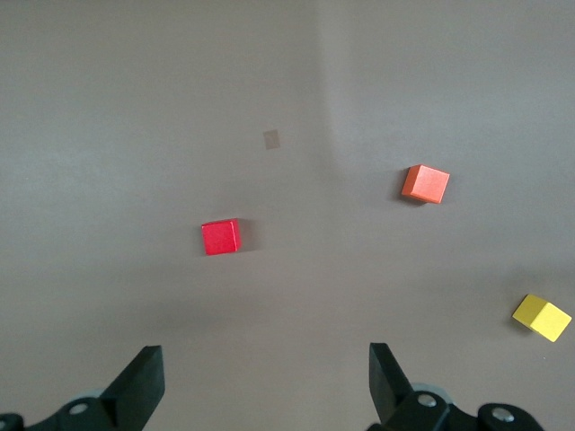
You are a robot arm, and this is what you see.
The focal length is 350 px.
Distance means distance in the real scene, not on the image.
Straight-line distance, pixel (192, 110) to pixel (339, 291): 0.391 m.
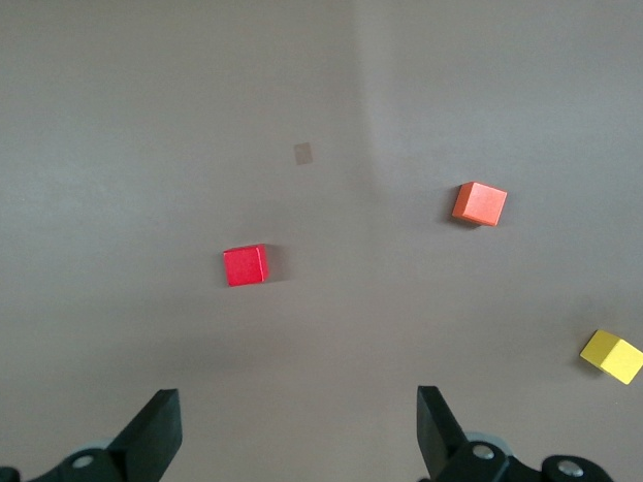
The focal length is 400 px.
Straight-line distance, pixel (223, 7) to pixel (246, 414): 0.598 m.
